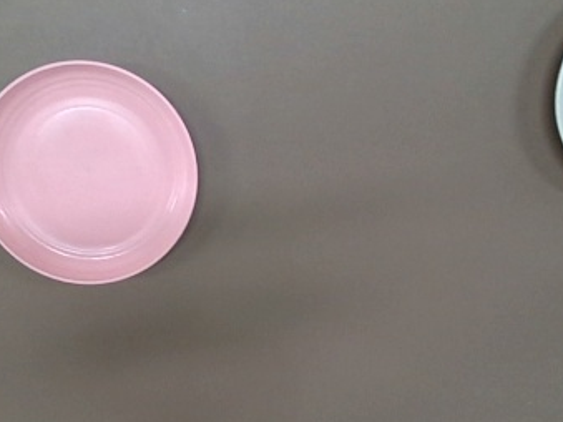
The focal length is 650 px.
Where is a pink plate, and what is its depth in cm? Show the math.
Location: (85, 165)
Edge pixels: (84, 62), (84, 283)
Size in the image = 283 - 62 = 221 px
Real size ≈ 19.7 cm
Distance = focal length × real size / size in the image = 650 × 19.7 / 221 = 57.9 cm
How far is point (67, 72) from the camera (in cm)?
55.0
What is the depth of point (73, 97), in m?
0.567
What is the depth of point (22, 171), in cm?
58.5
